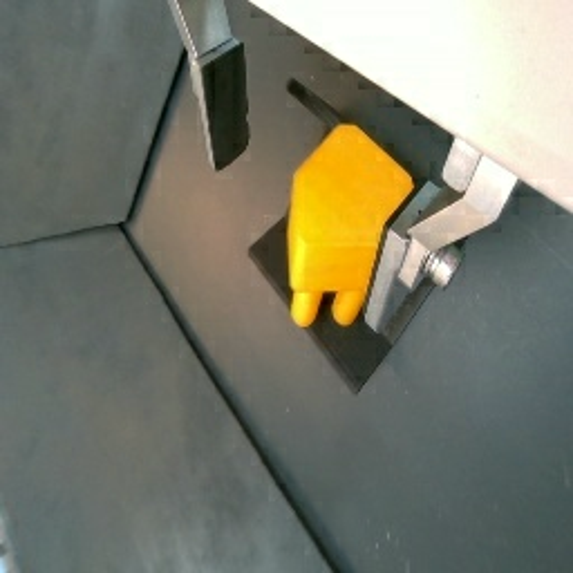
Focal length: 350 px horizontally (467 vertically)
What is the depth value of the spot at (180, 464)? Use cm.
32.7 cm
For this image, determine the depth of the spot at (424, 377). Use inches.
10.1 in
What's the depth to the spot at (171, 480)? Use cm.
32.3 cm
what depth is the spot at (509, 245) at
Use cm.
22.2 cm
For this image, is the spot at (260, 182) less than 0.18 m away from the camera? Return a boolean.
False
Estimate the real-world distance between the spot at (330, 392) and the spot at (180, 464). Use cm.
15.2 cm
